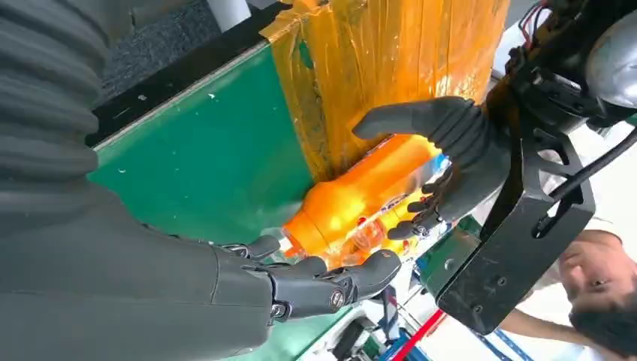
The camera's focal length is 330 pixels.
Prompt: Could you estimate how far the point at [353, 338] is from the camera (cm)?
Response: 114.9

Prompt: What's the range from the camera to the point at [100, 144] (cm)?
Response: 20.2

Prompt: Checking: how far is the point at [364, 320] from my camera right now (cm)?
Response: 117.0

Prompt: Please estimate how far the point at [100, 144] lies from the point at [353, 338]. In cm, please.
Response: 113.8

